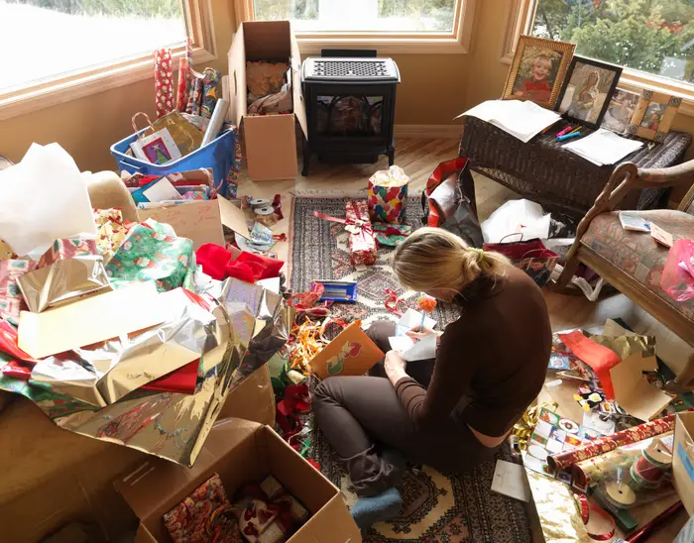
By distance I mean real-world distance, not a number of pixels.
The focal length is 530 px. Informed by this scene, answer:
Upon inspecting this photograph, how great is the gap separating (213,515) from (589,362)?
144 cm

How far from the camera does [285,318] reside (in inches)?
60.3

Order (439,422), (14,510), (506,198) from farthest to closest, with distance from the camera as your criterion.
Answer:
(506,198) > (439,422) > (14,510)

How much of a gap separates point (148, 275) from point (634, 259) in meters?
1.67

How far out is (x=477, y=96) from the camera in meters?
3.45

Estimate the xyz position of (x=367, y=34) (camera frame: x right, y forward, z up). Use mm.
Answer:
(125, 3266, 1456)

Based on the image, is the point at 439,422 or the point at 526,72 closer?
the point at 439,422

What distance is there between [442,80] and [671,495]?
267 centimetres

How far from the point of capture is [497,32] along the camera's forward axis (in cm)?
318

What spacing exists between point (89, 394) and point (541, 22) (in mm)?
3031

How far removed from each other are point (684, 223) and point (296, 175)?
1981mm

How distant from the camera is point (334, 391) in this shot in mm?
1711

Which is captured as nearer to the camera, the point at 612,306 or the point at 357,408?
the point at 357,408

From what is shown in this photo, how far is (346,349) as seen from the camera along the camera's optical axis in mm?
1855

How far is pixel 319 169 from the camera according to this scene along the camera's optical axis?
10.6 feet

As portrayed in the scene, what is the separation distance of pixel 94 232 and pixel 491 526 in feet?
4.60

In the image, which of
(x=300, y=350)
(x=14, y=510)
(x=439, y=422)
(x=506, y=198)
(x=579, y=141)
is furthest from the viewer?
(x=506, y=198)

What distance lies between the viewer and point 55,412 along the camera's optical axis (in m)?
1.06

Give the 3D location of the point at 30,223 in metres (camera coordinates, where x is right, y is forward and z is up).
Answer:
(-0.80, 1.34, 0.12)

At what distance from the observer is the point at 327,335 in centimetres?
214

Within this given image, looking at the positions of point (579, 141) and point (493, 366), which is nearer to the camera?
point (493, 366)

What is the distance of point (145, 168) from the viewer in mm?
2424

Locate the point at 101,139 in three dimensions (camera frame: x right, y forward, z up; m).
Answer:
(-1.30, 2.83, 0.70)
